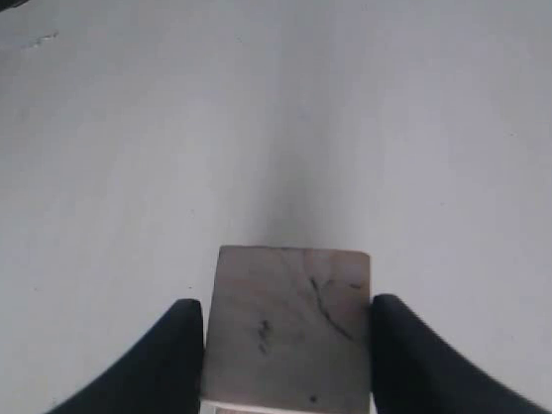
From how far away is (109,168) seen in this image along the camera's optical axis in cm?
43.6

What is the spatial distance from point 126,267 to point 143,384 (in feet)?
1.067

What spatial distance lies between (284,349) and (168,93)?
411mm

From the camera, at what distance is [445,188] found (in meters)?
0.453

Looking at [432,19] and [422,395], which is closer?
[422,395]

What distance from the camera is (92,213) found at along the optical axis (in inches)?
16.26

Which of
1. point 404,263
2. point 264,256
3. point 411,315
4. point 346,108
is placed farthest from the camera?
point 346,108

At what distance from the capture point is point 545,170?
1.552 feet

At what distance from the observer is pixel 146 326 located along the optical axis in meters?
0.368

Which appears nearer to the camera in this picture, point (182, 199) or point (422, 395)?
point (422, 395)

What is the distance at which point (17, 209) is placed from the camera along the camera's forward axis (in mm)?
409

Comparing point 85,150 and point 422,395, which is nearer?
point 422,395

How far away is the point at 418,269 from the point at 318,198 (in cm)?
10.5

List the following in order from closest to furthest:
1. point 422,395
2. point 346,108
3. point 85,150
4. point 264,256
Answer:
point 422,395, point 264,256, point 85,150, point 346,108

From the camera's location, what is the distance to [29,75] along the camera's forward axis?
48.3 cm

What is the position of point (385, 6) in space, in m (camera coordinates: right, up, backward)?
(0.130, 0.240, -0.582)

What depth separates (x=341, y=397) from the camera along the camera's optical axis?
112 millimetres

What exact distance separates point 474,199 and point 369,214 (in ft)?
0.334

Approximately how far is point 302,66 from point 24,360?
0.371 metres

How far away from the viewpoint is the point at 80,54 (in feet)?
1.652

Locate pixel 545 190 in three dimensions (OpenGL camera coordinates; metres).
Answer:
(0.254, 0.015, -0.461)

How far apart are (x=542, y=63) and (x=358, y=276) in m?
0.542

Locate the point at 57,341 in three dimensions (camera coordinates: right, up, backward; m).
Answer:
(-0.157, -0.097, -0.358)
